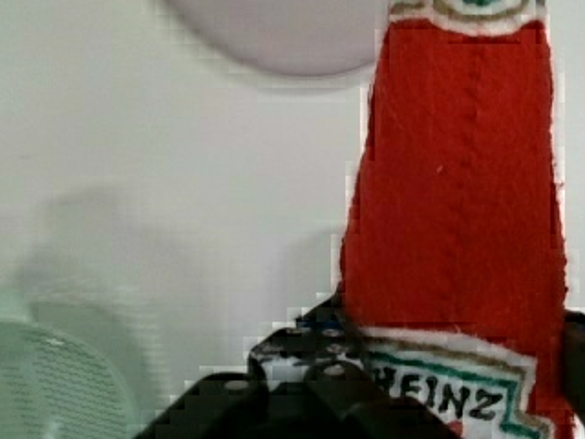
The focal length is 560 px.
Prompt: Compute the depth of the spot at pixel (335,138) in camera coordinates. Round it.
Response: 44 centimetres

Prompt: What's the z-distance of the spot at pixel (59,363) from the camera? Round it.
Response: 44 centimetres

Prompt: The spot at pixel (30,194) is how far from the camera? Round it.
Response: 47 centimetres

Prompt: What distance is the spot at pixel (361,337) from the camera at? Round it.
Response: 13 centimetres

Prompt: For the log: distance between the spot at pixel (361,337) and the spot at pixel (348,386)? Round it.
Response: 3 centimetres

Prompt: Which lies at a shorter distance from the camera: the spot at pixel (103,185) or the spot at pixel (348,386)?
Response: the spot at pixel (348,386)

